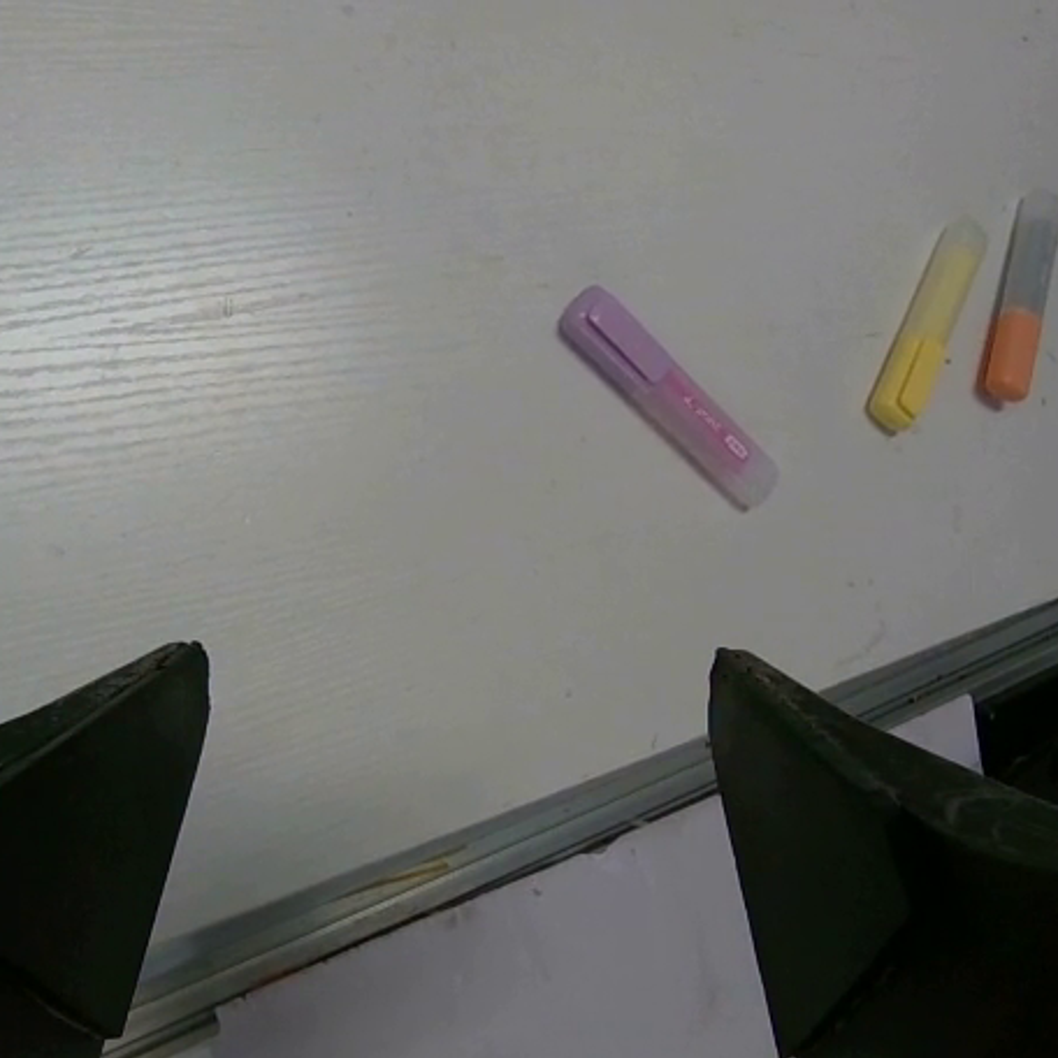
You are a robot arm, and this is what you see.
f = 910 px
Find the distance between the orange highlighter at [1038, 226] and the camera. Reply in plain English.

474 mm.

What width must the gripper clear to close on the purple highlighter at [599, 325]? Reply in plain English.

That'd be about 23 mm.

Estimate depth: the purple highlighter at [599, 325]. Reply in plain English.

Roughly 352 mm.

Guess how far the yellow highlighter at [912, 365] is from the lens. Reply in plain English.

Close to 427 mm.

